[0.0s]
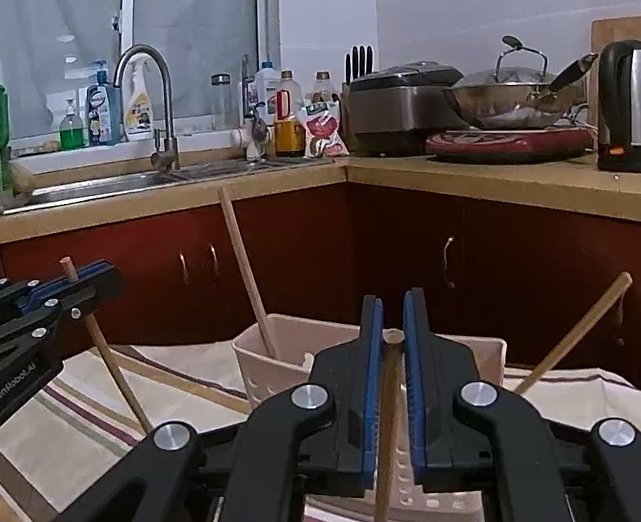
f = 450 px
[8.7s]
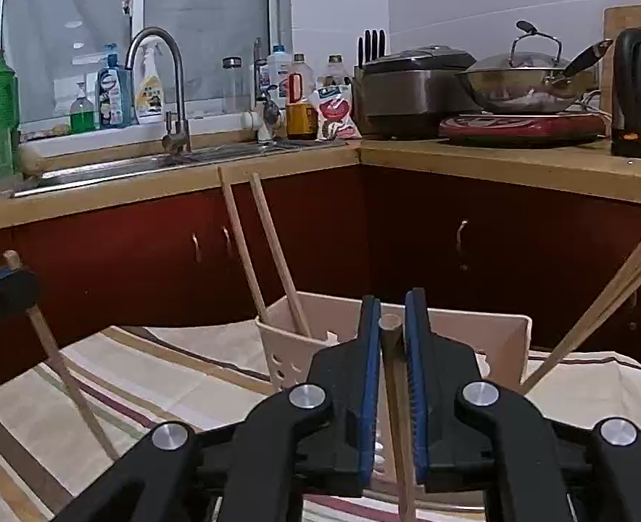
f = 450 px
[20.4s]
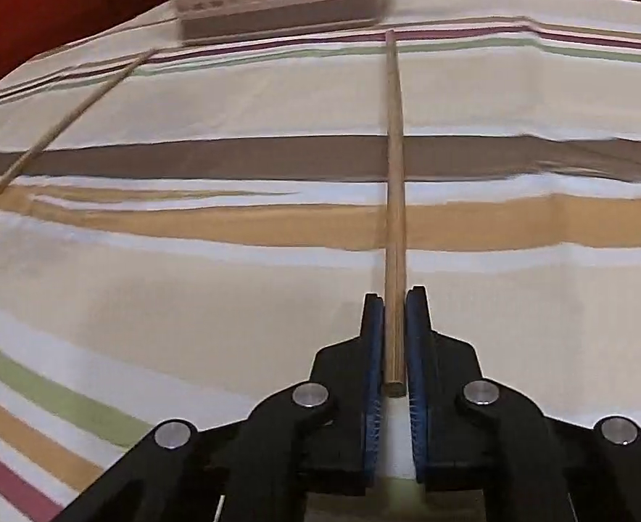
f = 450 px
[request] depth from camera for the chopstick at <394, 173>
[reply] About 6.6 in.
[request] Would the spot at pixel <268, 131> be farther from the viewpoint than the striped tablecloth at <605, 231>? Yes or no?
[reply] yes
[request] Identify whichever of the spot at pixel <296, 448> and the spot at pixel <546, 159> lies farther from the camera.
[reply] The spot at pixel <546, 159> is the more distant one.
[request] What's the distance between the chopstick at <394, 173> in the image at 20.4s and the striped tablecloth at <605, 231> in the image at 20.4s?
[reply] It comes to 3.3 in.
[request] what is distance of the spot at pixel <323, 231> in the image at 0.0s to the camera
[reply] 41.1 in from the camera.
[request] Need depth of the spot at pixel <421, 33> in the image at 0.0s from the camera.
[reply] I'd estimate 56.7 in.
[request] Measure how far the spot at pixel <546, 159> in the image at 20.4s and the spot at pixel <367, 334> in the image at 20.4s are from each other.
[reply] Approximately 4.4 in.
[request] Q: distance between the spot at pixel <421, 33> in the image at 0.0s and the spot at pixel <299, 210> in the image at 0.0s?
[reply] Around 36.6 in, point to point.
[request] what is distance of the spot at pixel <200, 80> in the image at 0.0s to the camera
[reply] It's roughly 59.9 in from the lens.
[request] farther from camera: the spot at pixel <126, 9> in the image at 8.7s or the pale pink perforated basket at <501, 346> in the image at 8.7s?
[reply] The spot at pixel <126, 9> in the image at 8.7s, by depth.
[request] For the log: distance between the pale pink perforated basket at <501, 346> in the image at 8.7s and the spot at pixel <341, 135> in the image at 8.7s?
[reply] About 41.0 in, straight-line.
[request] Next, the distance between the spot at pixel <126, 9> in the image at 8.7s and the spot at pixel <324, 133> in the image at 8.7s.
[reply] Somewhere around 34.4 in.
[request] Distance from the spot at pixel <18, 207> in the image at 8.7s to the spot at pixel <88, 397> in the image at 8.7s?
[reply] It's about 16.6 in.
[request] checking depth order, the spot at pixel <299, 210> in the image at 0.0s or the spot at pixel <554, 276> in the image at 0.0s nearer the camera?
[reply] The spot at pixel <554, 276> in the image at 0.0s is closer to the camera.
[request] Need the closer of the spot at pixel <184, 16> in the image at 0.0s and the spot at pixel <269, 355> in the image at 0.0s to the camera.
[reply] Looks like the spot at pixel <269, 355> in the image at 0.0s.
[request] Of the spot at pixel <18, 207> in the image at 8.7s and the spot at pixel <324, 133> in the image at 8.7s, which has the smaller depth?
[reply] That would be the spot at pixel <18, 207> in the image at 8.7s.
